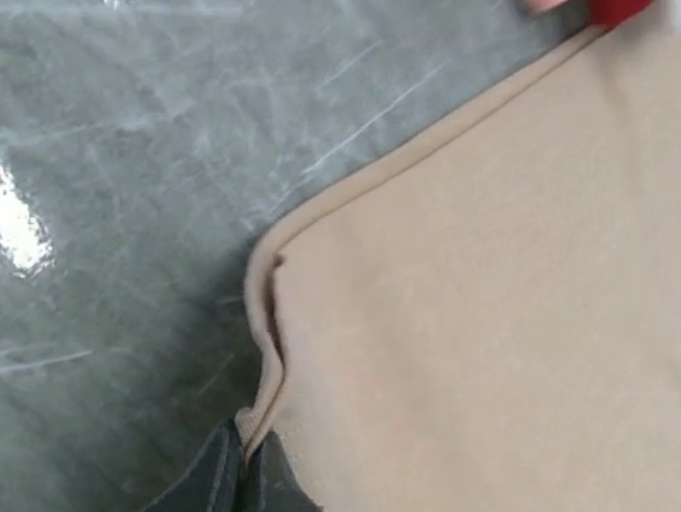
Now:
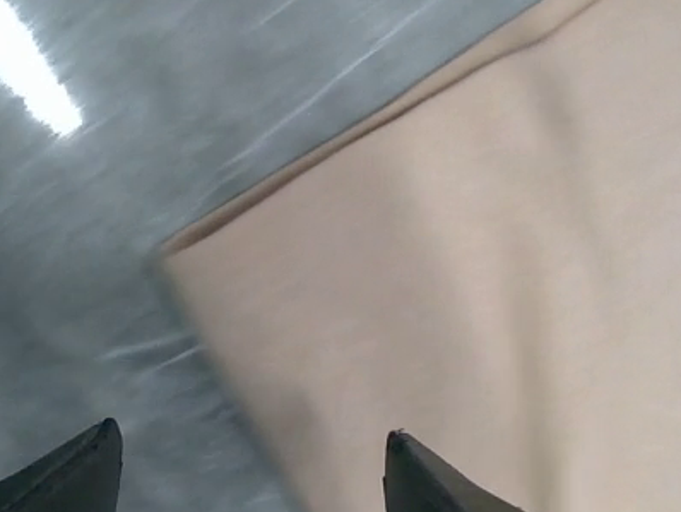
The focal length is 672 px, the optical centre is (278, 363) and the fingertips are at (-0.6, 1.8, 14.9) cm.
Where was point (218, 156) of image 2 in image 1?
[296, 168]
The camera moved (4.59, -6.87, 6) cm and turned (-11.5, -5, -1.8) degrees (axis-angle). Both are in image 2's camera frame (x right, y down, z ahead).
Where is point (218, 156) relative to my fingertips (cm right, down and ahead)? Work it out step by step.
In image 1: (296, 168)
Lens distortion: small
With the camera's turn undone = (296, 168) rotated by (11.5, 5, 1.8) degrees = (368, 10)
Shift in x = 368 − 218 = 150 px
Pixels from centre = 368 − 278 = 90 px
Depth = (focal length × move right − pixels from centre × move ahead) ÷ shift = (672 × 4.59 − 90 × 6) ÷ 150 = (3084.48 − 540) ÷ 150 = 2544.48 ÷ 150 = 17.0 cm
Right of the camera = (x − centre x) × depth ÷ focal length = (218 − 278) × 17.0 ÷ 672 = -1.5 cm
Down from the camera = (y − centre y) × depth ÷ focal length = (156 − 363) × 17.0 ÷ 672 = -5.2 cm
Offset = (right, down, depth) − fingertips = (-1.5, -5.2, 17.0) − (-0.6, 1.8, 14.9) = (-0.9, -7.0, 2.1) cm
Between the fingers? no
